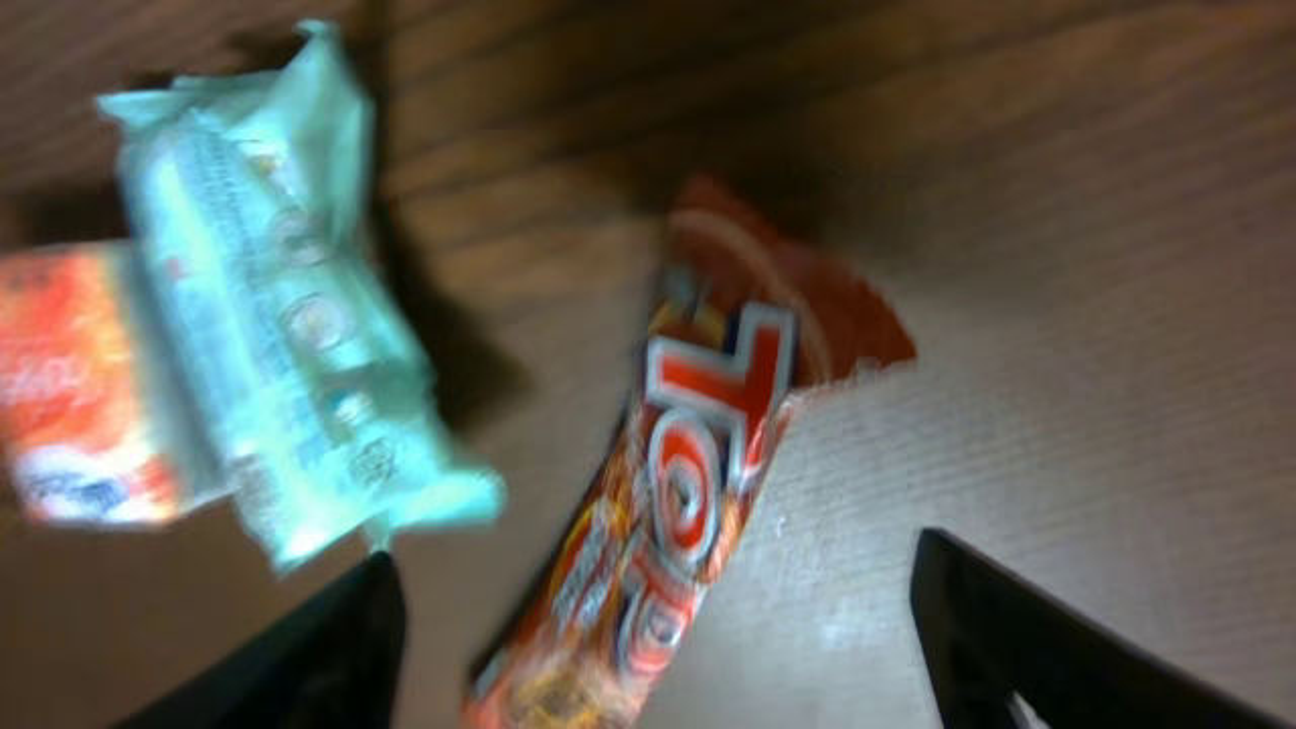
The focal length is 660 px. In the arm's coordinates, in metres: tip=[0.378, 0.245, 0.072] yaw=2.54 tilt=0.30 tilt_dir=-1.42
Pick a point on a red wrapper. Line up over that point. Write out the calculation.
Red wrapper: at (772, 327)
Where the gripper would land: (678, 505)
Gap right in the picture: about 0.016 m
Gap up in the picture: about 0.038 m
Picture right, in the arm's axes = (cos(yaw), sin(yaw)) = (cos(2.54), sin(2.54)) = (-0.824, 0.566)
Picture up, in the arm's axes = (-sin(yaw), cos(yaw)) = (-0.566, -0.824)
Move = gap right * picture right + gap up * picture up = 0.016 * (-0.824, 0.566) + 0.038 * (-0.566, -0.824) = (-0.035, -0.022) m
Goal = tip + move = (0.378, 0.245) + (-0.035, -0.022) = (0.343, 0.223) m
Length of the move = sqrt((-0.035)^2 + (-0.022)^2) = 0.041 m
Already lined up (within 0.02 m)? 0.041 >= 0.02, so no
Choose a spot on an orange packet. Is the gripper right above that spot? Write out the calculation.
Orange packet: at (96, 426)
Where the gripper would land: (678, 505)
Gap right in the picture: about -0.152 m
Gap up in the picture: about 0.002 m
Picture right, in the arm's axes = (cos(yaw), sin(yaw)) = (cos(2.54), sin(2.54)) = (-0.824, 0.566)
Picture up, in the arm's axes = (-sin(yaw), cos(yaw)) = (-0.566, -0.824)
Move = gap right * picture right + gap up * picture up = -0.152 * (-0.824, 0.566) + 0.002 * (-0.566, -0.824) = (0.124, -0.088) m
Goal = tip + move = (0.378, 0.245) + (0.124, -0.088) = (0.502, 0.157) m
Length of the move = sqrt(0.124^2 + (-0.088)^2) = 0.152 m
Lined up (within 0.02 m)? 0.152 >= 0.02, so no
